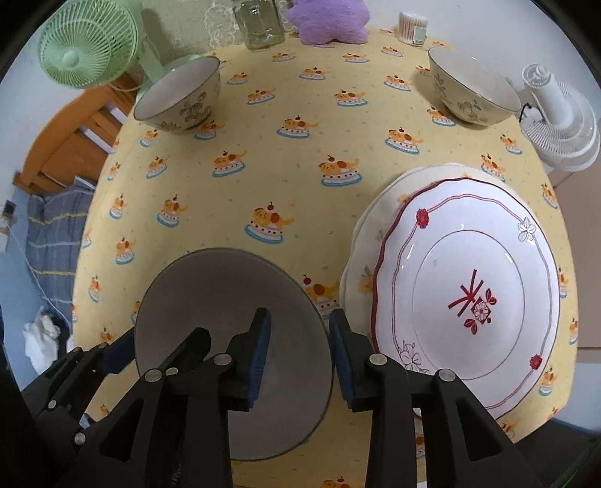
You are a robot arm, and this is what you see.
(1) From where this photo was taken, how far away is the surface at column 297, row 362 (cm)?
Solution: 11.3cm
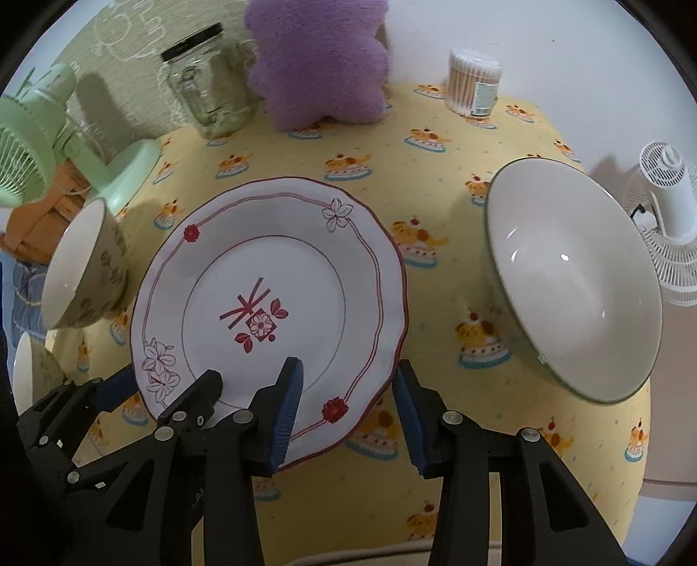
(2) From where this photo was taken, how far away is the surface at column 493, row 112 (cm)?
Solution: 21.8cm
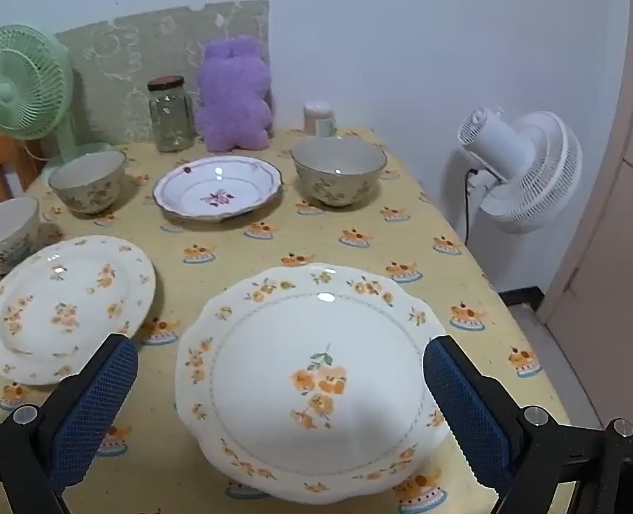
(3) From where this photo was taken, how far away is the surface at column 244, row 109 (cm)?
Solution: 58.0cm
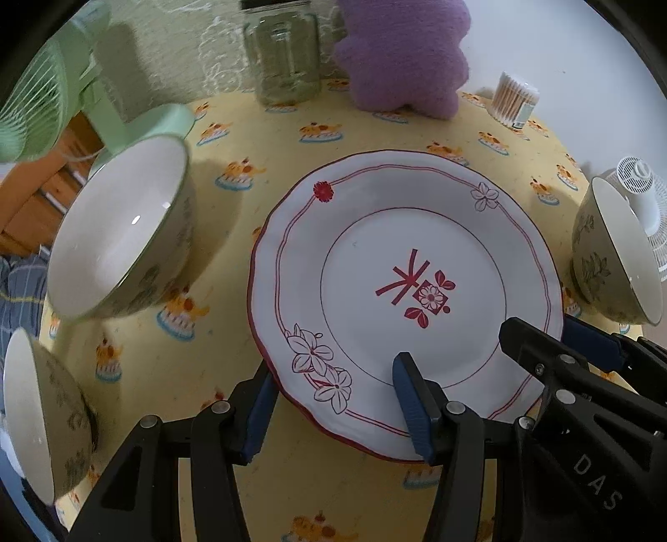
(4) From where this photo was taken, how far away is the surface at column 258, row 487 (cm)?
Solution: 10.8cm
